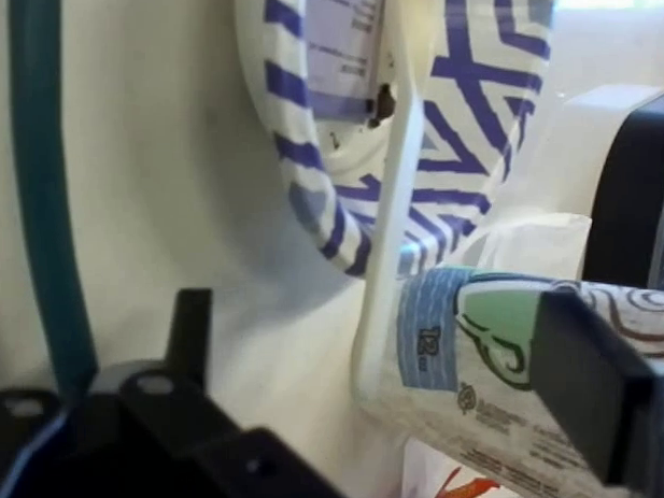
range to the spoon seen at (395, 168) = 7.4 in.
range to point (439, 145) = 9.6 in.
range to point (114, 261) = 6.7 in.
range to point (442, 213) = 9.1 in.
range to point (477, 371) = 9.7 in.
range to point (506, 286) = 10.3 in.
